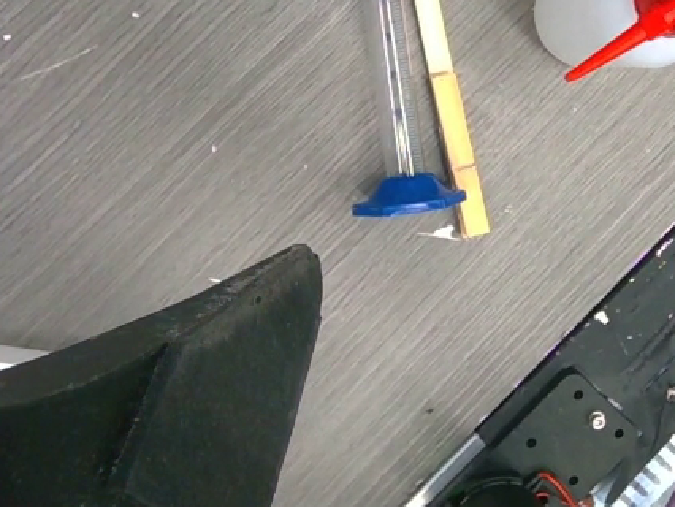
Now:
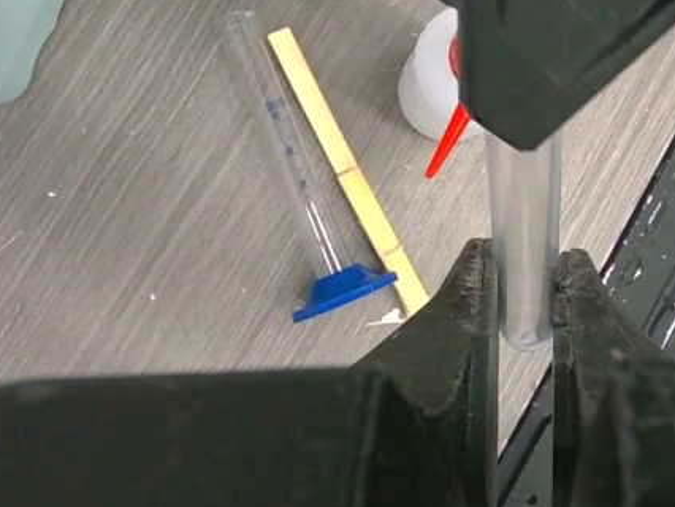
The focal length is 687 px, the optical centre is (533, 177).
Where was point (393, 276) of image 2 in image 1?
[462, 195]
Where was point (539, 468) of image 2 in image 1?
[545, 415]
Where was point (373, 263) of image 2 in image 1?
[441, 174]
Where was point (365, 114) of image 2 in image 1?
[472, 19]
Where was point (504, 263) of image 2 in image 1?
moved
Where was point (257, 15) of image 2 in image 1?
out of view
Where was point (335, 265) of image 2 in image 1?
[408, 168]
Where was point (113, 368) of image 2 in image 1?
[159, 209]
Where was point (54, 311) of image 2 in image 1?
[113, 136]
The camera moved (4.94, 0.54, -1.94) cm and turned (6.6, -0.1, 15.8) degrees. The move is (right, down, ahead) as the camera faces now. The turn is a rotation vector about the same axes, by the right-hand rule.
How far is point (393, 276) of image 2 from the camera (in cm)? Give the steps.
Match in image 1: (462, 195)
Lens distortion: small
Without the rotation = (462, 195) rotated by (-6.6, 0.1, -15.8) degrees = (481, 293)
Parallax in x = 481 - 393 = 88 px
Pixels from centre = 481 - 533 = -52 px
Depth = (focal length * move right - pixels from centre * move ahead) / parallax = (687 * 4.94 - (-52) * (-1.94)) / 88 = (3393.78 - 100.88) / 88 = 3292.9 / 88 = 37.4 cm
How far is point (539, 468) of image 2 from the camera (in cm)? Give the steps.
Match in image 1: (545, 415)
Lens distortion: small
Without the rotation = (545, 415) rotated by (-6.6, 0.1, -15.8) degrees = (625, 493)
Parallax in x = 625 - 539 = 86 px
Pixels from centre = 625 - 533 = 92 px
Depth = (focal length * move right - pixels from centre * move ahead) / parallax = (687 * 4.94 - 92 * (-1.94)) / 86 = (3393.78 - (-178.48)) / 86 = 3572.26 / 86 = 41.5 cm
